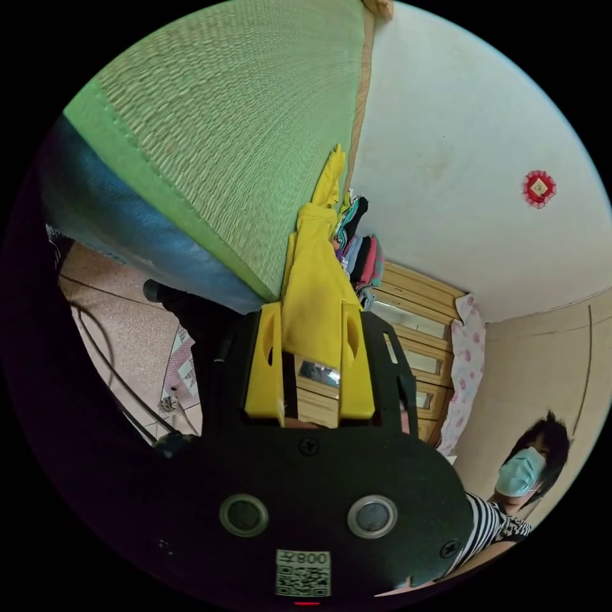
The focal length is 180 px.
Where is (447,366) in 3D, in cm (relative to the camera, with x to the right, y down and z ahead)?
(129.5, 51.5, 131.9)

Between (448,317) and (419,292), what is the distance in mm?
399

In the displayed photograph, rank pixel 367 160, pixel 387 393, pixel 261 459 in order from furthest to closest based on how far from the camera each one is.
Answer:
pixel 367 160
pixel 387 393
pixel 261 459

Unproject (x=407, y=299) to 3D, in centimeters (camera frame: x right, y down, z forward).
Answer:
(83.6, -9.9, 137.2)

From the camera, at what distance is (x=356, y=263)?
108.2cm

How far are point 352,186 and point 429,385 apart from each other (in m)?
1.664

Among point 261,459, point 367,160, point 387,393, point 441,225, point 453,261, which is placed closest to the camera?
point 261,459

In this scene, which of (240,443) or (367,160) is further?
(367,160)

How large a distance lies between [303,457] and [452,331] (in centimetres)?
186.6

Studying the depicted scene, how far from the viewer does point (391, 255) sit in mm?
1360

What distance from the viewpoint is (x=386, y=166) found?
648mm

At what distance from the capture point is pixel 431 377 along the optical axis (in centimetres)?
131.6

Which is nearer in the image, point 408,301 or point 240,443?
point 240,443

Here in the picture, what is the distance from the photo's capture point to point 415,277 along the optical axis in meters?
1.407

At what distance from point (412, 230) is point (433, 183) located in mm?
407

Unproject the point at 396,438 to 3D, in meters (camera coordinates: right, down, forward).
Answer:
(0.030, 0.043, 0.047)

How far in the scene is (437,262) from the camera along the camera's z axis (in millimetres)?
1219

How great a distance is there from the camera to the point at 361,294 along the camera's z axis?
107.6cm

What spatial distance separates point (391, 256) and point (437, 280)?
56.8cm

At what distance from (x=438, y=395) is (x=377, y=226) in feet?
5.110

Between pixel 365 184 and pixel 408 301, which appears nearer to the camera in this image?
pixel 365 184

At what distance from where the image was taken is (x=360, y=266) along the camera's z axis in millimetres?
1085

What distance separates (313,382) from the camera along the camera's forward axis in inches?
47.52
